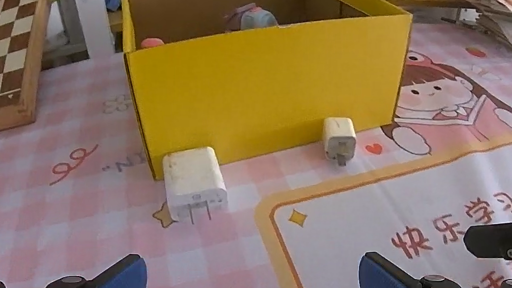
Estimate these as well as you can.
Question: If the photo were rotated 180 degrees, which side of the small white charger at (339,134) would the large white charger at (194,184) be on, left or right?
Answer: right

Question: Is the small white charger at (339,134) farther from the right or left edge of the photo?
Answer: left

